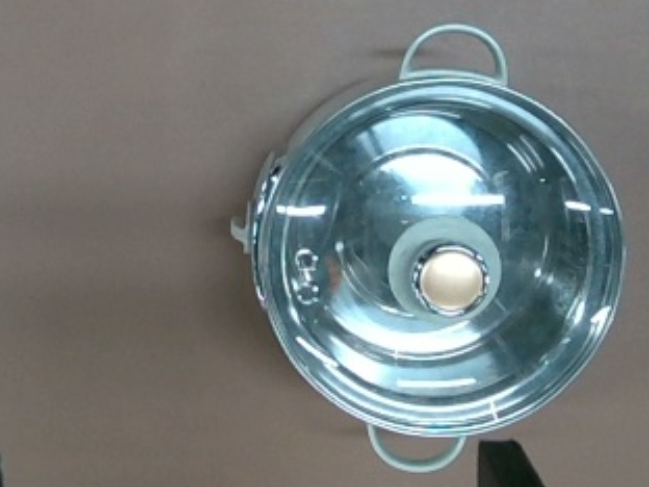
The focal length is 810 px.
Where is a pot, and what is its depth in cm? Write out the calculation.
Pixel: (429, 234)
Opposite edges: (299, 372), (572, 134)
Size in pixels = √((572 - 299)² + (372 - 134)²) = 362 px
Physical size ≈ 24.2 cm
Distance = focal length · physical size / size in pixels = 810 · 24.2 / 362 = 54.1 cm
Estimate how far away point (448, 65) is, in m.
0.654
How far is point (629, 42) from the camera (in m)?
0.648
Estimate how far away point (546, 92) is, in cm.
65.4
